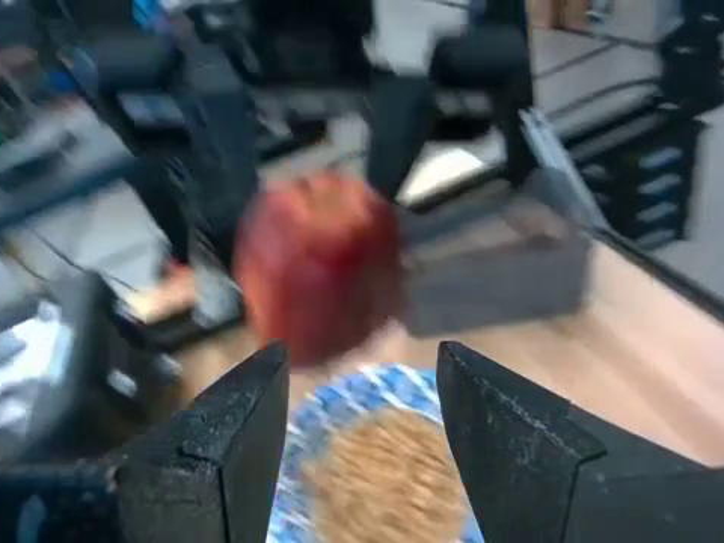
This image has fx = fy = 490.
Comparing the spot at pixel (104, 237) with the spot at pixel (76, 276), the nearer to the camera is the spot at pixel (76, 276).
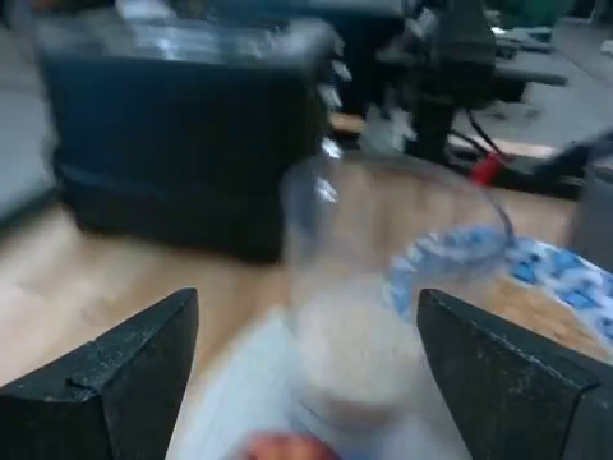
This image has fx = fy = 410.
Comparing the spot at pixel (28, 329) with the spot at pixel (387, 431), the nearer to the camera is the spot at pixel (387, 431).
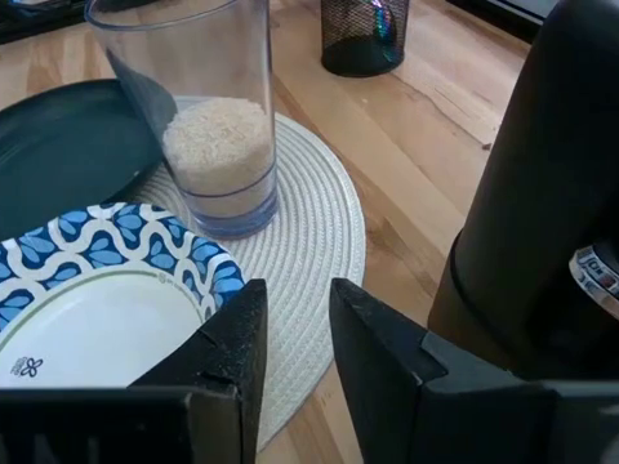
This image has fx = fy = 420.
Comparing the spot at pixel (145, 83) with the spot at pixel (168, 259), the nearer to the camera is the spot at pixel (145, 83).
